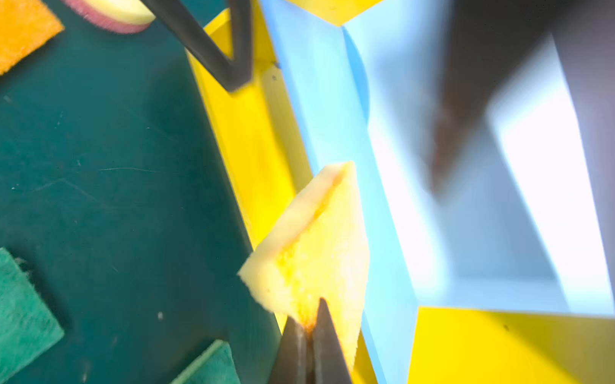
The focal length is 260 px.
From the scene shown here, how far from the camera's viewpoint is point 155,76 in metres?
0.28

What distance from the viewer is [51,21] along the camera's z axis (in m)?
0.20

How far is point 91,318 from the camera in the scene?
0.712 ft

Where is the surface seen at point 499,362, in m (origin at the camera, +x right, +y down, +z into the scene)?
(0.255, 0.211, 0.367)

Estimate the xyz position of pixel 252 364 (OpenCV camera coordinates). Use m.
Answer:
(-0.071, 0.203, 0.346)

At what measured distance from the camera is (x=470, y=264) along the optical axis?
1.699ft

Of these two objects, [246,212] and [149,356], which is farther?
[246,212]

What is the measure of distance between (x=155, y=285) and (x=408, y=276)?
0.41 metres

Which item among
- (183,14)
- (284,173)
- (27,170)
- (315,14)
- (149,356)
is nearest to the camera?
(183,14)

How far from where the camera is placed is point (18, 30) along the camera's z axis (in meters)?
0.18

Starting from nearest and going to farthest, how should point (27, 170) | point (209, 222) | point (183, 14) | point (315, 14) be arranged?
1. point (183, 14)
2. point (27, 170)
3. point (209, 222)
4. point (315, 14)

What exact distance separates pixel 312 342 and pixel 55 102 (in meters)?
0.28

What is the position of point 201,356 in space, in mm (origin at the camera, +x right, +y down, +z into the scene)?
(-112, 160, 285)

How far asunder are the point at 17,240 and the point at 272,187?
0.28 meters

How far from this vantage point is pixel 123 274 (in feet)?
0.78

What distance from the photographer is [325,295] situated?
9.4 cm

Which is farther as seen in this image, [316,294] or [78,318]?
[78,318]

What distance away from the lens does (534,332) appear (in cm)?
38.7

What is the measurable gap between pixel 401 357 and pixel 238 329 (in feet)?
0.77

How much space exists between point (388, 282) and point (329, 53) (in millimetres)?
333

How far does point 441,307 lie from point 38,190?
1.856ft

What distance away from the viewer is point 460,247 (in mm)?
524
